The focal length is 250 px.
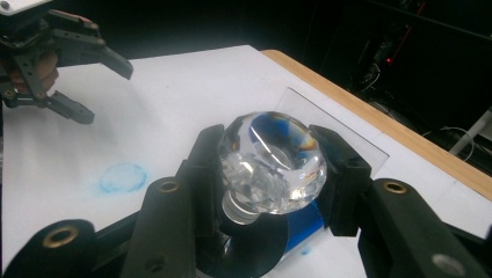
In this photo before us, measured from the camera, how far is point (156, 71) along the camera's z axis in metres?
0.480

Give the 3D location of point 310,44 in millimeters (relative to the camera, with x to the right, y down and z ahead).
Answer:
(381, -555, 1477)

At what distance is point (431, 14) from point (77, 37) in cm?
201.5

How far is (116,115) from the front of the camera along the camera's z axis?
0.365m

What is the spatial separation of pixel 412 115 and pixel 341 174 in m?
2.007

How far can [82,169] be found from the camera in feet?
0.931

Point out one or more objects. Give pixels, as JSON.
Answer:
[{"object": "clear faceted-knob stamp", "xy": [273, 161]}]

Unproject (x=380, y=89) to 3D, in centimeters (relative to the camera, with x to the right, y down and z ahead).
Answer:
(102.7, -37.5, 191.6)

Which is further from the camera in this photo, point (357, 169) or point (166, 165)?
point (166, 165)

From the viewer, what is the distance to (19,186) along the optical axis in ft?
0.842

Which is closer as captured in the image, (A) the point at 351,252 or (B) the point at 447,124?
(A) the point at 351,252

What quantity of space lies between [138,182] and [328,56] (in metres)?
1.476

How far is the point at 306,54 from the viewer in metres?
1.518

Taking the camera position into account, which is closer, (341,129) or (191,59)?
(341,129)

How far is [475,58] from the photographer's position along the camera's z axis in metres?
1.340

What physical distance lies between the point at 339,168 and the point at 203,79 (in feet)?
1.435

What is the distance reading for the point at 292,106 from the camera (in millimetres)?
304

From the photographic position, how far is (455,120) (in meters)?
1.466
